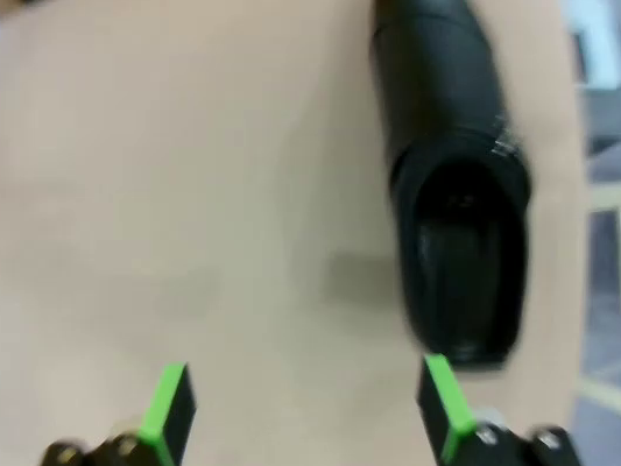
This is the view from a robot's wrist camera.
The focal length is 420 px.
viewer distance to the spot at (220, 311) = 31.1 cm
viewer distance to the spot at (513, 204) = 19.1 cm
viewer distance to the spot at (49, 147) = 32.9 cm
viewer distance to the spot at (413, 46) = 22.5 cm
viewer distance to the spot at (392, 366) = 29.3 cm
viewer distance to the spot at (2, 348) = 35.8 cm
